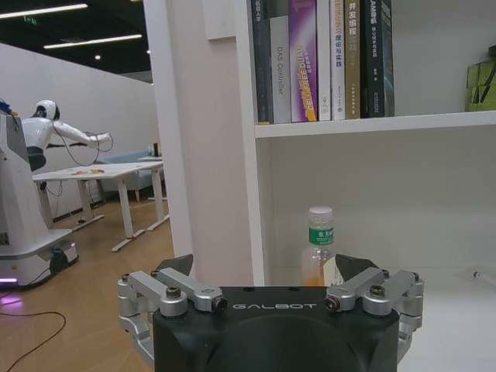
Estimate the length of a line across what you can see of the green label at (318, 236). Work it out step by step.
Physical size ~ 3.8 cm
Edges: (309, 236), (333, 236)
Size in the image = 333 - 309 = 24 px
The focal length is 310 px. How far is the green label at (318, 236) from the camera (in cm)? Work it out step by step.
Depth = focal length * physical size / size in the image = 310 * 3.8 / 24 = 49.1 cm
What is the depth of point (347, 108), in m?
0.471
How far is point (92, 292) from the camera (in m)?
2.146
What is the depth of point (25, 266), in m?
2.189
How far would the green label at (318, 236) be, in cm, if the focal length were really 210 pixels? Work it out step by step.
Depth = focal length * physical size / size in the image = 210 * 3.8 / 24 = 33.2 cm
